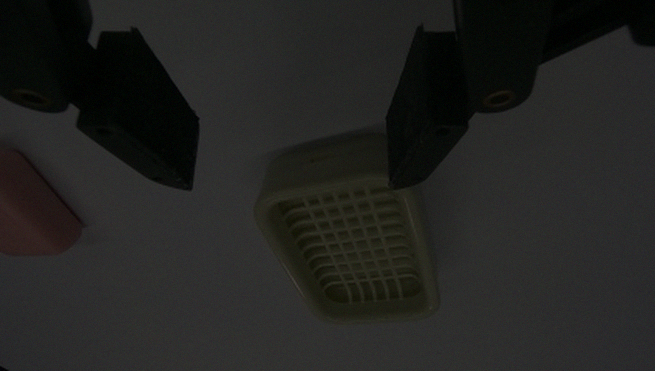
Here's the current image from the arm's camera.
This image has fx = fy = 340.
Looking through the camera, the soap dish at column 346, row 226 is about eight inches away.
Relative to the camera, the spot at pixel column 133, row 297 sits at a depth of twelve inches.
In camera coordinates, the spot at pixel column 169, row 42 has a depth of six inches.
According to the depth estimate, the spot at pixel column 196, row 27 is six inches from the camera.
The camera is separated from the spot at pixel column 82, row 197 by nine inches.
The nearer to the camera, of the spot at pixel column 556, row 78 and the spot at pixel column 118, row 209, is the spot at pixel column 556, row 78.
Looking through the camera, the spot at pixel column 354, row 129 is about seven inches away.
